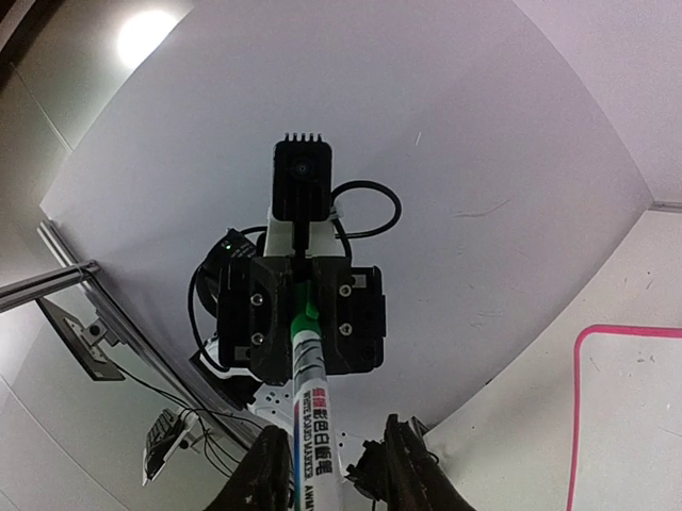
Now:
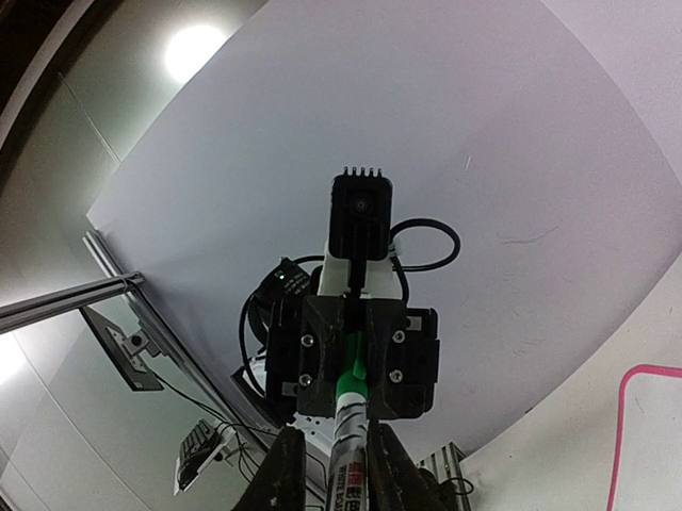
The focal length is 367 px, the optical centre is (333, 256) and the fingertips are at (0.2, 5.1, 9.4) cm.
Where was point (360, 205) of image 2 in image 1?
[302, 169]
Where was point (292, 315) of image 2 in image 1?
[240, 277]
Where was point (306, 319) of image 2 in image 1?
[254, 279]
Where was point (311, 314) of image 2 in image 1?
[259, 271]
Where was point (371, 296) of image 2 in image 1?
[316, 255]
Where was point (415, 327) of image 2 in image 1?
[360, 285]
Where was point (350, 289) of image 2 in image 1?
[294, 251]
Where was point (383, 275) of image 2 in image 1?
[326, 237]
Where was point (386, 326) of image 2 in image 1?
[332, 278]
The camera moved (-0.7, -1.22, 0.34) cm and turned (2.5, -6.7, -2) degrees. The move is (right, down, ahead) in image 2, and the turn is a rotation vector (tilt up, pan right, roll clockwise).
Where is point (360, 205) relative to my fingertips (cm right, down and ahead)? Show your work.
Same point in image 1: (302, 169)
Lens distortion: too large to triangulate
Depth ~ 21.1 cm
Right of the camera = (x - centre x) * depth / focal length = (360 - 333) * 21.1 / 367 = 1.6 cm
Down from the camera = (y - centre y) * depth / focal length = (205 - 256) * 21.1 / 367 = -2.9 cm
From the fingertips = (right, down, depth) - fingertips = (1.6, -2.9, 21.1) - (0.2, 5.1, 9.4) = (1.4, -8.0, 11.7) cm
Would closing now pinch that exact spot? no
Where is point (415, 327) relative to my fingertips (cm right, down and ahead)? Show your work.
Same point in image 1: (360, 285)
Lens distortion: too large to triangulate
Depth ~ 21.4 cm
Right of the camera ~ 4.9 cm
Down from the camera ~ 4.3 cm
From the fingertips = (right, down, depth) - fingertips = (4.9, 4.3, 21.4) - (0.2, 5.1, 9.4) = (4.7, -0.8, 12.0) cm
Would closing now pinch that exact spot? no
